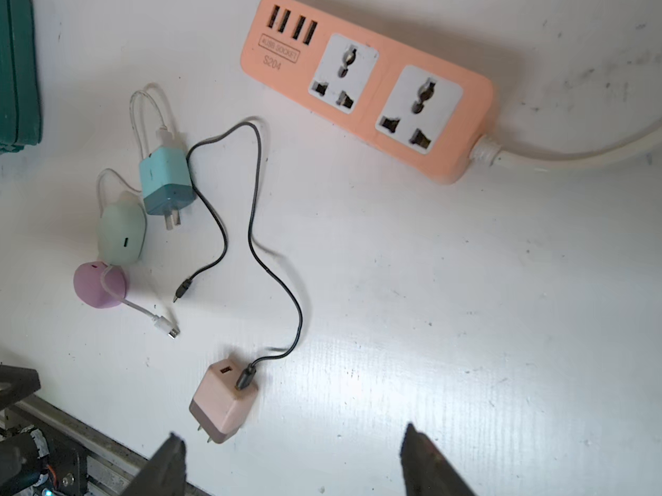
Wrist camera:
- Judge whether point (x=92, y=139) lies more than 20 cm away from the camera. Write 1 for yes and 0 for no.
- 1
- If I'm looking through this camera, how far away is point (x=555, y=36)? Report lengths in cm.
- 19.4 cm
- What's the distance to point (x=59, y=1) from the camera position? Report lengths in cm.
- 38.1 cm
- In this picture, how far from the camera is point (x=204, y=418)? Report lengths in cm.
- 27.7 cm
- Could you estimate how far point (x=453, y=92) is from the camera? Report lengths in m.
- 0.187 m
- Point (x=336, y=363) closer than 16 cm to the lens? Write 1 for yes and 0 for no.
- 0
